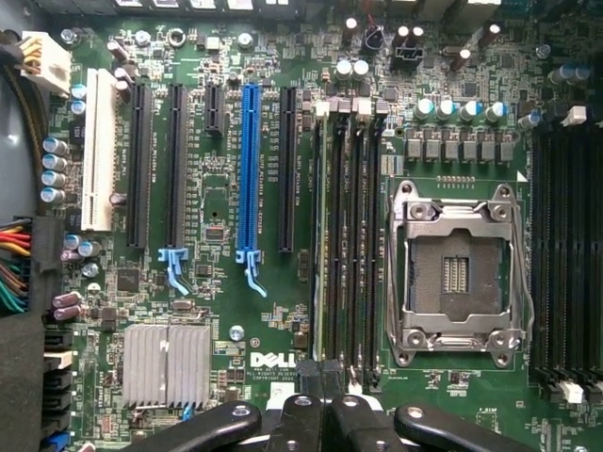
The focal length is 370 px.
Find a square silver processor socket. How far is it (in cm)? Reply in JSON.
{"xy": [459, 273], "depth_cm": 20.8}
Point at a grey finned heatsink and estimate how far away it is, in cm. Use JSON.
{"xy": [168, 365], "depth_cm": 20.0}
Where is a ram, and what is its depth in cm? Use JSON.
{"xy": [319, 236], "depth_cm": 19.3}
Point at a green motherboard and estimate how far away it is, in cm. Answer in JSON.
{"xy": [227, 312], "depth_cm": 20.8}
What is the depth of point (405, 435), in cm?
8.6
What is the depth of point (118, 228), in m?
0.209
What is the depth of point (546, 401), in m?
0.209
